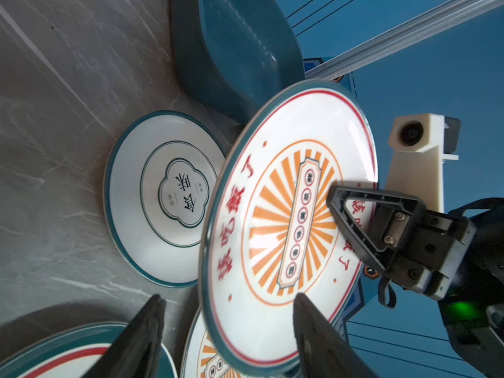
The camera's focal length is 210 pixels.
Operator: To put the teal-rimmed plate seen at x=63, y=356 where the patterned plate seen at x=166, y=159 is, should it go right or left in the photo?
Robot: Right
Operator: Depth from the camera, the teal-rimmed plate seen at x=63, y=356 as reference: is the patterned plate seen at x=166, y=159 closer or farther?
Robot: Farther
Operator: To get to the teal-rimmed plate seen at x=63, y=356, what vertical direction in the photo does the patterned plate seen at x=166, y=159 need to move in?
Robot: Down
